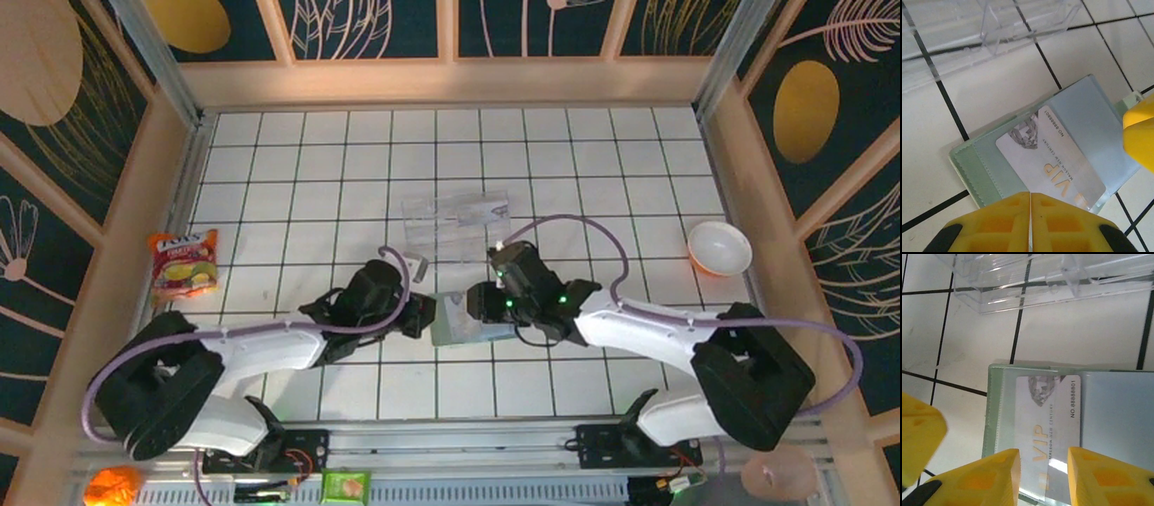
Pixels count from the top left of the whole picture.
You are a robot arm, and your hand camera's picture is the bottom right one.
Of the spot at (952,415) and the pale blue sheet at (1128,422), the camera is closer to the pale blue sheet at (1128,422).
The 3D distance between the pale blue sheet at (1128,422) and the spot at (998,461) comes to 3.1 inches.
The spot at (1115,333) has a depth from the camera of 5.4 inches.
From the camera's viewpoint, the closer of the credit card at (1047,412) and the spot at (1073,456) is the spot at (1073,456).
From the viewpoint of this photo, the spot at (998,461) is 3.1 inches away.
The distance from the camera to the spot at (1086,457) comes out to 3.0 inches.
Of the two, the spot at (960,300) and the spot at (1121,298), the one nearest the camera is the spot at (1121,298).
